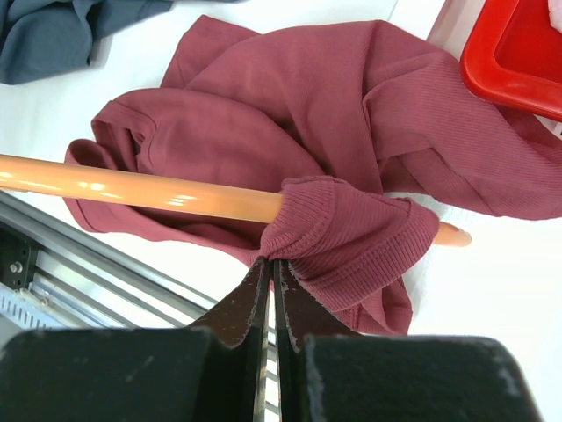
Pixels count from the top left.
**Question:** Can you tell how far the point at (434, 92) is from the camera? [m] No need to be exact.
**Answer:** 0.20 meters

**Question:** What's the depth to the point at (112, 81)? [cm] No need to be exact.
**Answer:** 35 centimeters

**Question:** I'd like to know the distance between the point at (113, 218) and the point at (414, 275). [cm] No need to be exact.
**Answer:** 27 centimeters

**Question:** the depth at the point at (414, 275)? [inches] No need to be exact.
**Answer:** 10 inches

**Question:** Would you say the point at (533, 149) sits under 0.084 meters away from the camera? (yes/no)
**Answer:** no

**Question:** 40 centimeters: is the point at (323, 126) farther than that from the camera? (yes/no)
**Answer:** no

